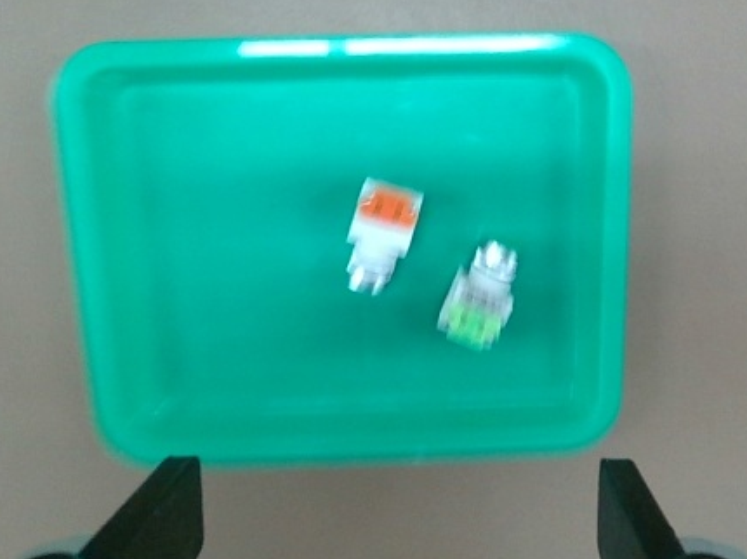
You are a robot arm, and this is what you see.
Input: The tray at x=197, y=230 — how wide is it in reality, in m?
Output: Approximately 0.331 meters.
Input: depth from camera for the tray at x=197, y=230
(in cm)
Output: Approximately 42.2 centimeters.
